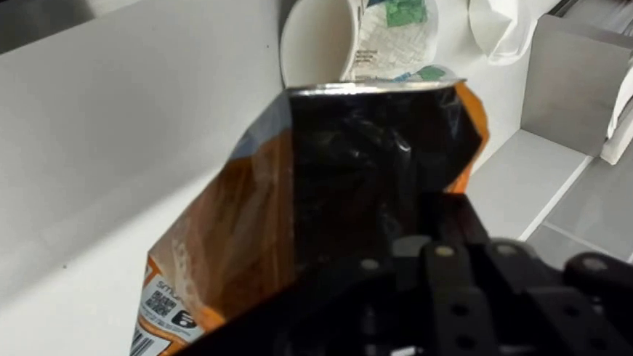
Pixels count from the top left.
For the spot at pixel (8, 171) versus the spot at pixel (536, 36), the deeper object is the spot at pixel (536, 36).
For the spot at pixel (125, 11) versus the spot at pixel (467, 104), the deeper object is the spot at pixel (125, 11).
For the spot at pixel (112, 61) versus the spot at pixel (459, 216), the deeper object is the spot at pixel (112, 61).
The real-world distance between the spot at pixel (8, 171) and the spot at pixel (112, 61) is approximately 2.6 in.
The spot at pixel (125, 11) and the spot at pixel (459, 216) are 7.4 in apart.
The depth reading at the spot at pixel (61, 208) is 10.7 in.
